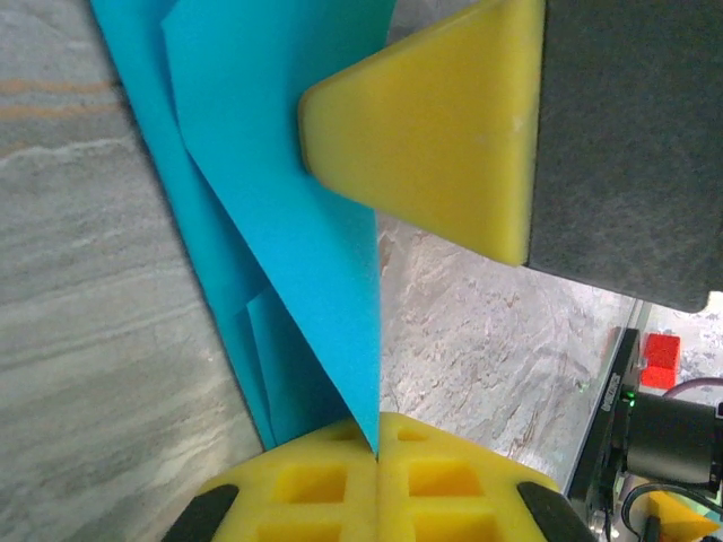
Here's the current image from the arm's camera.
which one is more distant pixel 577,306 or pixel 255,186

Pixel 577,306, it's more distant.

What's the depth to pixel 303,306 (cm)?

The depth is 7.5 cm.

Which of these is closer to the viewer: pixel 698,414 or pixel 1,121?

Pretty sure it's pixel 1,121.

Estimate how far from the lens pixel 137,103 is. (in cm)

Depth: 5.8 cm.

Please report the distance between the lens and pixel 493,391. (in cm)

Roughly 16.2 cm from the viewpoint.

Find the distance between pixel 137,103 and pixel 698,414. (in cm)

It comes to 37.8 cm.

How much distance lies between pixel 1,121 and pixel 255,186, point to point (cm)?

Approximately 3.1 cm.

